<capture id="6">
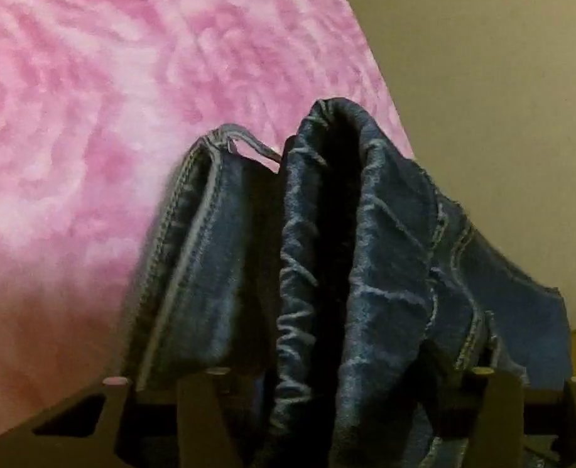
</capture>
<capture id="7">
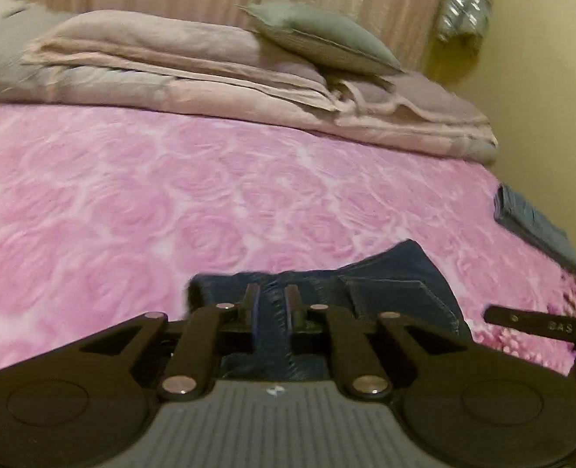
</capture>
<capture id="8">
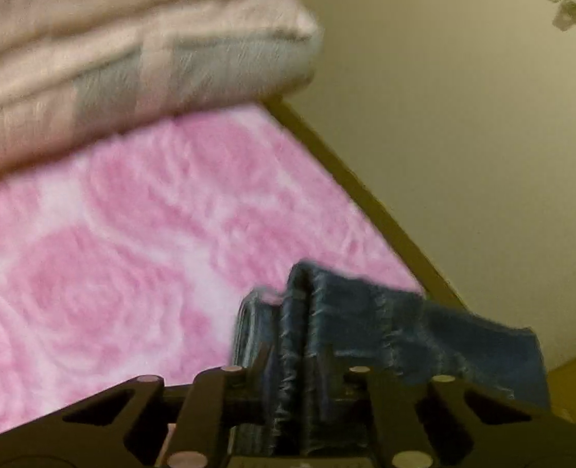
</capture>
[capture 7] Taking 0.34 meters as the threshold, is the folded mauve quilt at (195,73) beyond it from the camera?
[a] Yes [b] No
a
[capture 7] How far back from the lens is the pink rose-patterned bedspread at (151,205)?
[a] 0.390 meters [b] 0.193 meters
a
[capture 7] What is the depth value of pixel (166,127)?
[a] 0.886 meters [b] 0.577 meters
b
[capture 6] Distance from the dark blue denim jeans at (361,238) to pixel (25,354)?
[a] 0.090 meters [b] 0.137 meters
b
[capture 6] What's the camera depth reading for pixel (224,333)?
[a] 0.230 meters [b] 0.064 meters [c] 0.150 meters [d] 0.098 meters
c
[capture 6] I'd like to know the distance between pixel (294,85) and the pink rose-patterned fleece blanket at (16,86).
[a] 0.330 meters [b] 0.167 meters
b
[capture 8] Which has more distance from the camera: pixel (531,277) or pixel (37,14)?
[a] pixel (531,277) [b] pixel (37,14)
a
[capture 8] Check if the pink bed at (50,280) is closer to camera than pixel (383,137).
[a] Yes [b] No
a
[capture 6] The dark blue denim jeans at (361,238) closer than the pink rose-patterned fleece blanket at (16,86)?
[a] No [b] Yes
b
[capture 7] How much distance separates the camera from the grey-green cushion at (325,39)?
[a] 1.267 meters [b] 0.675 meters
b
